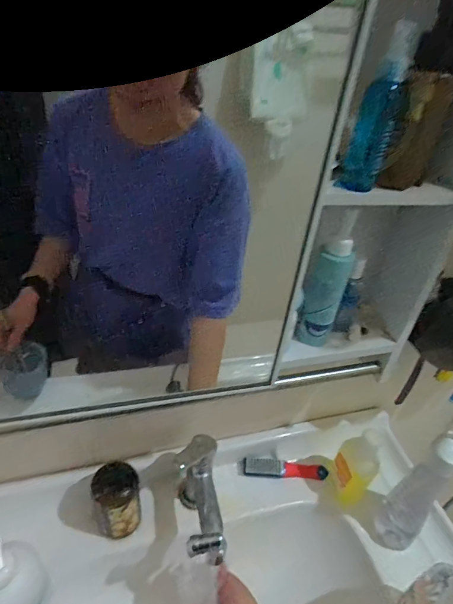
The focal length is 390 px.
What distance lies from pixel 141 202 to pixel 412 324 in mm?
552

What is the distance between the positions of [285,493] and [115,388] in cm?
37.3

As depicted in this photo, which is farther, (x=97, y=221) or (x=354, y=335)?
(x=97, y=221)

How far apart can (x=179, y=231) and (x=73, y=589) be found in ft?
2.030

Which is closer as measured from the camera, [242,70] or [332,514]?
[332,514]

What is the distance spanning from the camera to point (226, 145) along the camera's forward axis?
0.713m

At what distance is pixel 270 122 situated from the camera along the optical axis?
1.425 m

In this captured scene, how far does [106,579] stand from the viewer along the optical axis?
610 mm

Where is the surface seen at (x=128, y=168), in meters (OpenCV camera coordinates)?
(-0.194, -0.266, 0.768)

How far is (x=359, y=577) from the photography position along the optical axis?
60.3 cm

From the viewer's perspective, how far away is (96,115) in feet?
2.436

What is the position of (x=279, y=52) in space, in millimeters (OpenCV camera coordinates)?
(185, -870, 1347)

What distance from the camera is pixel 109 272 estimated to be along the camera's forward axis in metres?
0.837

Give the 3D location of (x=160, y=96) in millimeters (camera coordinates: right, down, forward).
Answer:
(-120, -374, 703)

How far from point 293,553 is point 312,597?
2.47 inches

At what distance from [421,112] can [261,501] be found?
0.623 meters

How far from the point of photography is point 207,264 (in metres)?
0.759

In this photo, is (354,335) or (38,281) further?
(38,281)

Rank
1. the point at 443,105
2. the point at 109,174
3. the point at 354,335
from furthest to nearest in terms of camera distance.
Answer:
the point at 109,174
the point at 354,335
the point at 443,105

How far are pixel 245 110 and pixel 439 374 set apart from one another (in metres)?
1.219

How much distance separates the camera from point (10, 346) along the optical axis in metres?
0.734

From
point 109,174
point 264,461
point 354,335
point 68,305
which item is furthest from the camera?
point 68,305

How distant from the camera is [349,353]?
487mm
